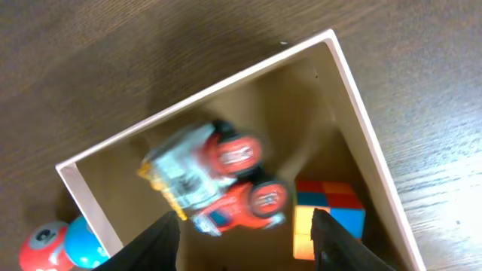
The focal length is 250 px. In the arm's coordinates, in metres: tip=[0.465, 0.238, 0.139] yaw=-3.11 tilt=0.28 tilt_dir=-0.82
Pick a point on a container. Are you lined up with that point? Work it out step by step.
Container: pixel (290, 98)
Spot straight below the gripper: (268, 139)
Gap right in the picture ~ 0.019 m
Gap up in the picture ~ 0.039 m
Picture right, in the arm's axes = (cos(yaw), sin(yaw)) = (cos(-3.11), sin(-3.11)) = (-1.000, -0.032)
Picture up, in the arm's axes = (-sin(yaw), cos(yaw)) = (0.032, -1.000)
Move = gap right * picture right + gap up * picture up = 0.019 * (-1.000, -0.032) + 0.039 * (0.032, -1.000) = (-0.018, -0.040) m
Goal = tip + move = (0.465, 0.238) + (-0.018, -0.040) = (0.447, 0.198) m
Length of the move = sqrt((-0.018)**2 + (-0.040)**2) = 0.044 m
Lined up (within 0.02 m)? 0.044 >= 0.02, so no
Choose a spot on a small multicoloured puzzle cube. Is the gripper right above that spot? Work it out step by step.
Small multicoloured puzzle cube: pixel (330, 196)
Spot straight below the gripper: (268, 139)
Gap right in the picture ~ 0.056 m
Gap up in the picture ~ -0.039 m
Picture right, in the arm's axes = (cos(yaw), sin(yaw)) = (cos(-3.11), sin(-3.11)) = (-1.000, -0.032)
Picture up, in the arm's axes = (-sin(yaw), cos(yaw)) = (0.032, -1.000)
Move = gap right * picture right + gap up * picture up = 0.056 * (-1.000, -0.032) + (-0.039) * (0.032, -1.000) = (-0.057, 0.037) m
Goal = tip + move = (0.465, 0.238) + (-0.057, 0.037) = (0.408, 0.275) m
Length of the move = sqrt((-0.057)**2 + 0.037**2) = 0.068 m
Lined up (within 0.02 m)? 0.068 >= 0.02, so no
